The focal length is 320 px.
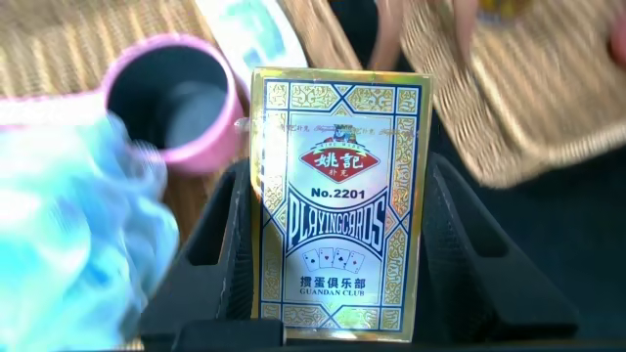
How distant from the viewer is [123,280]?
162mm

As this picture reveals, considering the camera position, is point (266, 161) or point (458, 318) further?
point (266, 161)

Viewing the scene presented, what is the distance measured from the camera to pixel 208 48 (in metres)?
0.220

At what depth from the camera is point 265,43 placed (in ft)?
0.803

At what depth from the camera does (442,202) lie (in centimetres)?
9.2

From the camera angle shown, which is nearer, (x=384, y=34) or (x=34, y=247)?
(x=34, y=247)

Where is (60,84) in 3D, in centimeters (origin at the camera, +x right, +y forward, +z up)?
(-21.5, 27.2, 7.9)

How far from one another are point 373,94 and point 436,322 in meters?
0.200

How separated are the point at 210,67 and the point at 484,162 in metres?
0.223

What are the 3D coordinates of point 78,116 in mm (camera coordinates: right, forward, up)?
(-143, 196, 36)

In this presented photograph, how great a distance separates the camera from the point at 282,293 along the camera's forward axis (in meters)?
0.103

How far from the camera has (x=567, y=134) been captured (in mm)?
267

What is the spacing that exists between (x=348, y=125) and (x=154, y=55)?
190mm

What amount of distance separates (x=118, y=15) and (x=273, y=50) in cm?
16.4

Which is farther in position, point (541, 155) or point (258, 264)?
point (541, 155)

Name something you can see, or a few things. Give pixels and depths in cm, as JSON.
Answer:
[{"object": "pink cup", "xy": [172, 98], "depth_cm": 26.3}]

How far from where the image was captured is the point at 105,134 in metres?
0.173

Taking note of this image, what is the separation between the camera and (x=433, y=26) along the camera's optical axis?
0.236 metres
